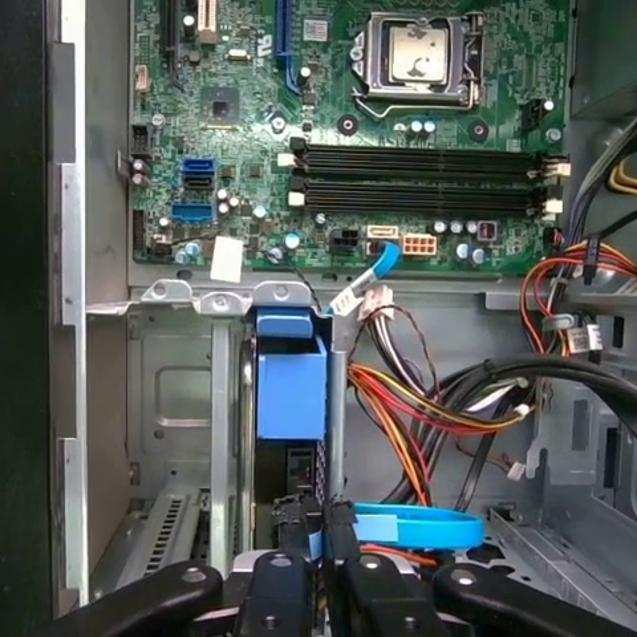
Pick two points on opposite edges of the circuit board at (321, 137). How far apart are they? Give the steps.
Actual span ≈ 24.6 cm
Edge pixels: (132, 137), (562, 137)
Apparent span = 562 − 132 = 430 px
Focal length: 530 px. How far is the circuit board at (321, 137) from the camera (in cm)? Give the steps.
Distance = focal length × actual span / apparent span = 530 × 24.6 / 430 = 30.3 cm
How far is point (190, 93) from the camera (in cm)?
29.3
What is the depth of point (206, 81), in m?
0.29
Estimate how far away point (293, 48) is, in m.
0.29
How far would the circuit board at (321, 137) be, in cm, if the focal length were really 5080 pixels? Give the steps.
Distance = focal length × actual span / apparent span = 5080 × 24.6 / 430 = 290.6 cm
